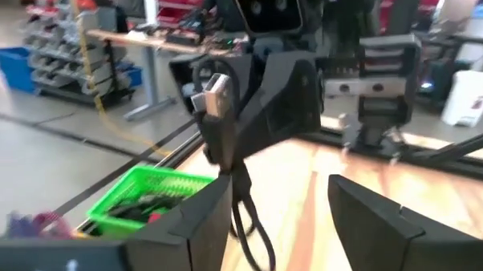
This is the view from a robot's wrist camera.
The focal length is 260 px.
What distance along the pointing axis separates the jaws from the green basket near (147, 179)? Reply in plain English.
About 25.8 centimetres, forward only.
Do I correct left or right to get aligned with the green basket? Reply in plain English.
My answer: left.
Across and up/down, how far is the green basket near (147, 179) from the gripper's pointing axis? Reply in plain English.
It's 18.3 centimetres to the left and 13.5 centimetres down in the gripper's frame.
